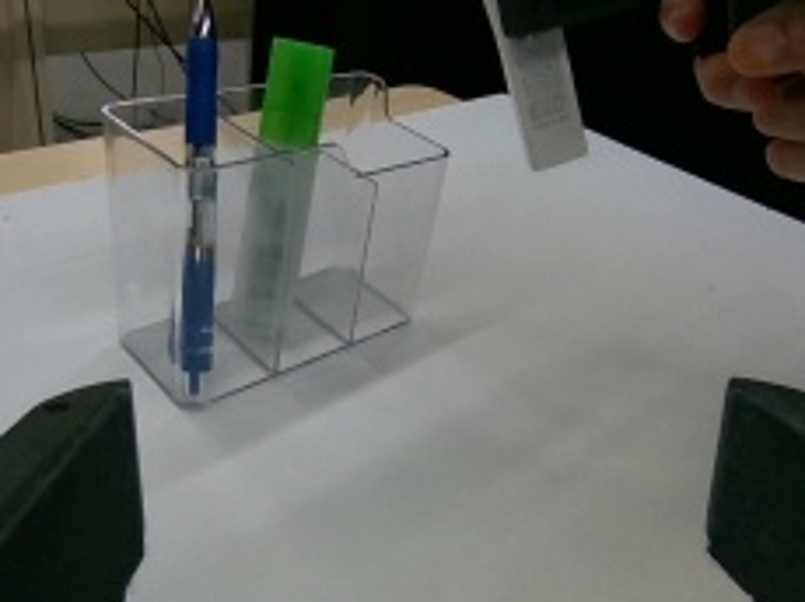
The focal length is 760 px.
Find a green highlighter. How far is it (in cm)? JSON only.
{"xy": [278, 218], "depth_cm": 26.5}
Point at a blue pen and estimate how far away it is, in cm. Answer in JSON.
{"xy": [194, 348], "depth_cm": 27.9}
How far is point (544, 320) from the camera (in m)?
0.39
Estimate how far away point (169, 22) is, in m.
1.75
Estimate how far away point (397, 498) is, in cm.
27.3
